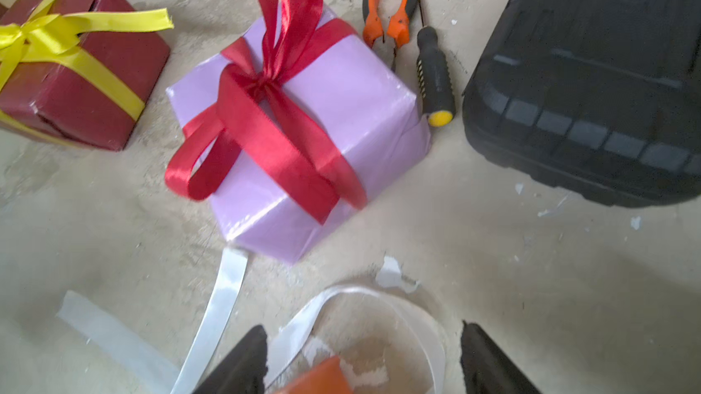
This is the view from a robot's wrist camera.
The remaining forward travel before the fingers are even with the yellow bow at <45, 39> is 19.2 centimetres.
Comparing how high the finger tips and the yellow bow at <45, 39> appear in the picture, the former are lower.
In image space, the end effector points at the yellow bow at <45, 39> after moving up.
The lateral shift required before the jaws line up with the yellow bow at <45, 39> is 26.7 centimetres left.
